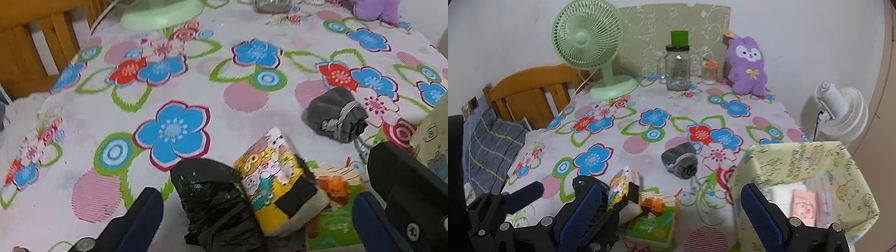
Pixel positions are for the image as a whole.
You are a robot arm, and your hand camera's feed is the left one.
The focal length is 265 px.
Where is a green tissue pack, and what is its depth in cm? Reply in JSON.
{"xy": [333, 228], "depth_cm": 17.6}
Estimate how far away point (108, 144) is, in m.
0.251
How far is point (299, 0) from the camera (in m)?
0.563
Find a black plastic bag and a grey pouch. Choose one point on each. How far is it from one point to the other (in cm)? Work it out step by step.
Black plastic bag: at (225, 226), depth ≈ 17.1 cm
Grey pouch: at (334, 113), depth ≈ 25.0 cm
Difference in the image plane ≈ 12.6 cm
Depth difference = 25.0 - 17.1 = 7.9 cm
Distance = sqrt(difference in the image plane^2 + depth difference^2) = sqrt(12.6^2 + 7.9^2) = 14.9 cm
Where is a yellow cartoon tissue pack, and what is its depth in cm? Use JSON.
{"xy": [279, 188], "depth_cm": 18.5}
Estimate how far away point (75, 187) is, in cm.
21.0
